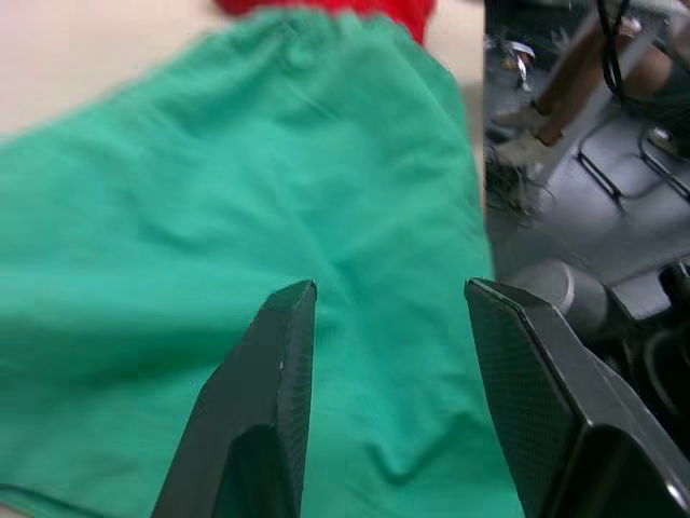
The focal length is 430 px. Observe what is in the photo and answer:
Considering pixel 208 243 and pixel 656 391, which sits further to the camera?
pixel 656 391

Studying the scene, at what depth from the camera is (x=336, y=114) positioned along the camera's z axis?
252 mm

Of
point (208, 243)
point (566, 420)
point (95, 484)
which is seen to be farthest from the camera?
point (208, 243)

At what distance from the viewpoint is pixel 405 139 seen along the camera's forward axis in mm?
231

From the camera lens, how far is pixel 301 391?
7.5 cm

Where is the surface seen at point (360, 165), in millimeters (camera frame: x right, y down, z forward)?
(9, -49, 230)

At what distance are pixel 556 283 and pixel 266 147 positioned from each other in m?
0.317

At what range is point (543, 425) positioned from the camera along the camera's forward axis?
0.065 m

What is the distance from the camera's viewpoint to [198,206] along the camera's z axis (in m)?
0.191

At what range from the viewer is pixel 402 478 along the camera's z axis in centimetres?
14.2

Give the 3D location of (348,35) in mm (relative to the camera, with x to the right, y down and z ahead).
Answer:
(4, -142, 272)

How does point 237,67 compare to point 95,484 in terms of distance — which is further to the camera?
point 237,67

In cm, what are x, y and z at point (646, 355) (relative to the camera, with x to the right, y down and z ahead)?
(20.8, 6.7, 28.8)

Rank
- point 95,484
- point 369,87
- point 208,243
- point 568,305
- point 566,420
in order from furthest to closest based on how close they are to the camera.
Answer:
point 568,305 > point 369,87 > point 208,243 > point 95,484 > point 566,420

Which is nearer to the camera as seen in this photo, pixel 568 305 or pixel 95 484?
pixel 95 484

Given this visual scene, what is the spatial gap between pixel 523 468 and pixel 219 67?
10.30 inches

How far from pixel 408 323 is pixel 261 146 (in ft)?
0.414

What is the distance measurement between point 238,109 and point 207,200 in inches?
3.06

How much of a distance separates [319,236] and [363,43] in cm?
13.6

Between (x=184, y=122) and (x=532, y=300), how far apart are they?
0.658 ft

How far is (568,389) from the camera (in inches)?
2.38

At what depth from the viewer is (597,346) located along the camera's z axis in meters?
0.343

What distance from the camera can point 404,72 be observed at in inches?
9.78
